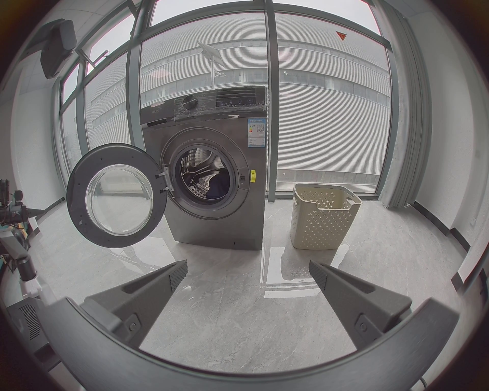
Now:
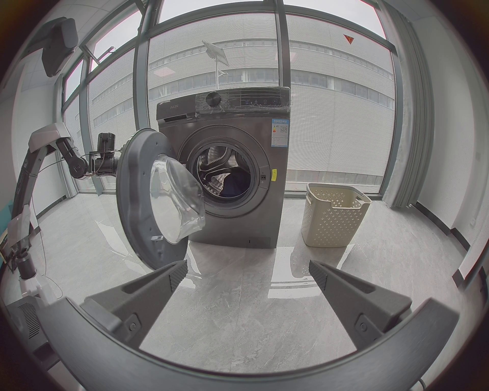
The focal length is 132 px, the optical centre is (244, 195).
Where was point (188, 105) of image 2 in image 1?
[169, 109]
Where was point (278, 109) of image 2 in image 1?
[253, 108]
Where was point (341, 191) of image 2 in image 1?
[331, 191]
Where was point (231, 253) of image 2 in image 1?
[217, 254]
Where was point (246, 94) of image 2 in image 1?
[221, 95]
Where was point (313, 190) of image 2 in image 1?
[300, 191]
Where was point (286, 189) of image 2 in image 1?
[280, 190]
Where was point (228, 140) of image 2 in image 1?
[206, 142]
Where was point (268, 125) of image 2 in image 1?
[244, 126]
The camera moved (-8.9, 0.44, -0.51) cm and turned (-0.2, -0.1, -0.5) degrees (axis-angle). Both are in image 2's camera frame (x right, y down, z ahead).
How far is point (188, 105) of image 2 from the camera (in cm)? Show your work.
Match in image 1: (169, 109)
Lens distortion: too large to triangulate
Depth by eye ≈ 45.6 cm
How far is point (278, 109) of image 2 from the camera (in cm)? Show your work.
Match in image 1: (253, 108)
Lens distortion: too large to triangulate
Depth by eye ≈ 43.4 cm
